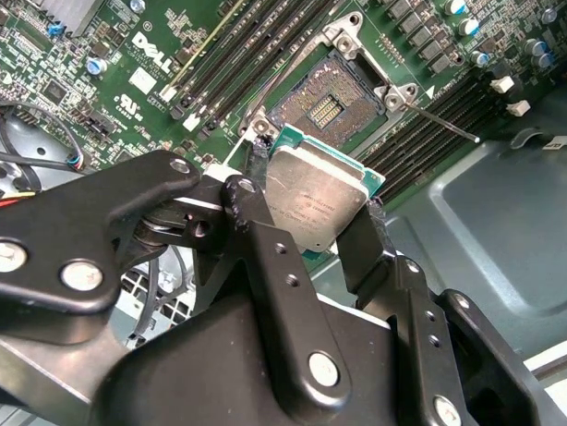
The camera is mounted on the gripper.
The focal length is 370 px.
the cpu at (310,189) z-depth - 0.142 meters
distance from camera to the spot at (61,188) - 0.078 meters
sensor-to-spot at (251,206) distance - 0.107 meters
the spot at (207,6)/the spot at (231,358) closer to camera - The spot at (231,358)
